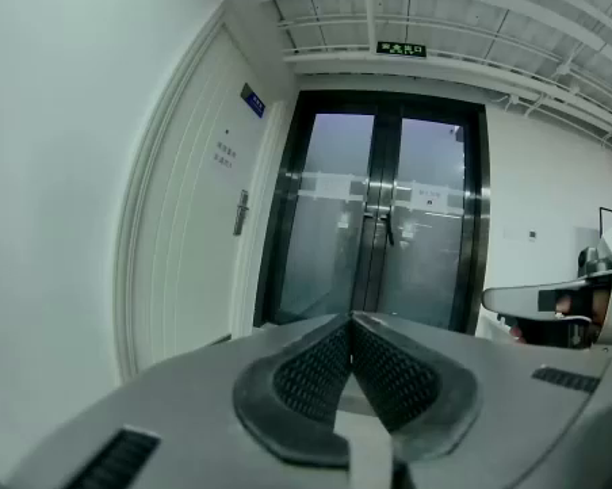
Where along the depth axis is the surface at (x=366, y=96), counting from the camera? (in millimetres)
1624 mm
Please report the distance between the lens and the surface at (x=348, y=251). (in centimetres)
172.4 cm
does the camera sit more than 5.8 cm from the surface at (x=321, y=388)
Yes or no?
yes
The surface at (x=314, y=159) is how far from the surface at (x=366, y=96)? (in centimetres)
82.6 cm
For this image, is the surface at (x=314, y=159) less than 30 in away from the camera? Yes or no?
no
